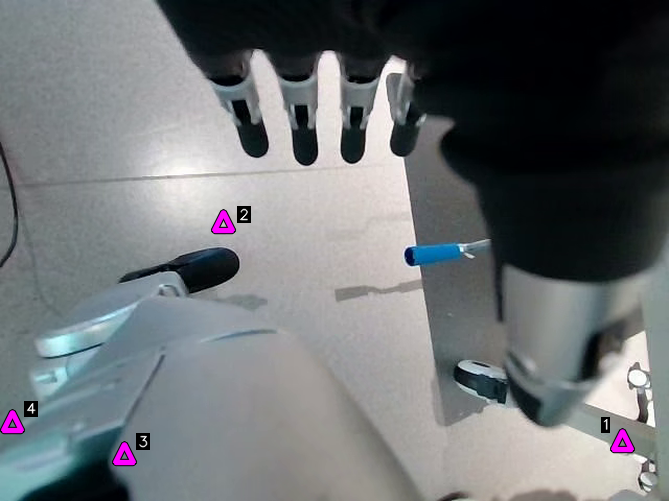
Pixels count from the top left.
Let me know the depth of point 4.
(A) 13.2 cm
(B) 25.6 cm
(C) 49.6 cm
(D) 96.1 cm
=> C
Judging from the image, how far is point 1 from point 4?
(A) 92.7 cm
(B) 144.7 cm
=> A
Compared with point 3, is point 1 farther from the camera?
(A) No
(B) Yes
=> B
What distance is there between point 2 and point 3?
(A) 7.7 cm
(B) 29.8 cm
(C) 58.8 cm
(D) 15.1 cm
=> C
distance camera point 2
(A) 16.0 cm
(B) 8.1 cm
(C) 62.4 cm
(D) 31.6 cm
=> C
